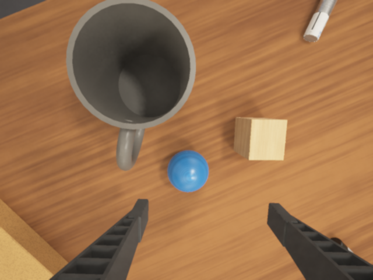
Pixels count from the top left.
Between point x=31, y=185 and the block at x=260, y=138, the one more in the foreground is the block at x=260, y=138.
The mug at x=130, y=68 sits 200 mm from the camera.
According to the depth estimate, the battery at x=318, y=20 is 200 mm from the camera.
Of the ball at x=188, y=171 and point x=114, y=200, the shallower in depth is the ball at x=188, y=171.
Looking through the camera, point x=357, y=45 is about 220 mm away.
